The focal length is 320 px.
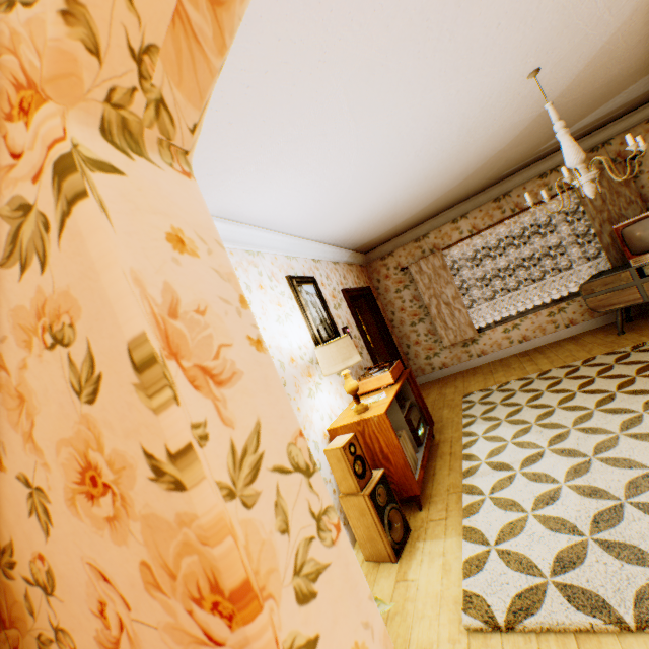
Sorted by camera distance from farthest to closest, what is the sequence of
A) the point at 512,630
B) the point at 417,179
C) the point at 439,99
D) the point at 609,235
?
1. the point at 609,235
2. the point at 417,179
3. the point at 439,99
4. the point at 512,630

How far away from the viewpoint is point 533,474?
9.13 feet

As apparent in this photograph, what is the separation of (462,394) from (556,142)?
435 centimetres

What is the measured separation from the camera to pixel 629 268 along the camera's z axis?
15.8 feet

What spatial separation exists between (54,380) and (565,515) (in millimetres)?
2951

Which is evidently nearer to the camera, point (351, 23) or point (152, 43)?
point (152, 43)

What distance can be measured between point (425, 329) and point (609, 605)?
572 cm

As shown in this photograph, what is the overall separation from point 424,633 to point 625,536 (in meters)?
1.30

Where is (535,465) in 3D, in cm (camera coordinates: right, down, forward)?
(187, 125, 287)

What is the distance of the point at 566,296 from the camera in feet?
20.1

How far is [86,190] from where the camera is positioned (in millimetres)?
491

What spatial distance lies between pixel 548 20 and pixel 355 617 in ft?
11.3

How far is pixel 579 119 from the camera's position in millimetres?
4586

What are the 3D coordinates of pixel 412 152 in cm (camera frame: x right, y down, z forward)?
(90, -177, 334)

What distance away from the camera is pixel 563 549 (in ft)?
6.59

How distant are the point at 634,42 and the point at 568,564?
450 cm

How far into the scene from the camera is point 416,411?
13.5 ft

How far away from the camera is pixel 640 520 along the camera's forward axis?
1961 mm

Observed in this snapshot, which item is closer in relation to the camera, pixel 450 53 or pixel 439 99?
pixel 450 53

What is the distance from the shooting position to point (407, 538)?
2.71m

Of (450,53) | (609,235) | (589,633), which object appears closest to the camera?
(589,633)

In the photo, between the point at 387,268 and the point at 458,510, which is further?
the point at 387,268

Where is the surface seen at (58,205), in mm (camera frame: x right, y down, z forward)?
(-411, -184, 501)
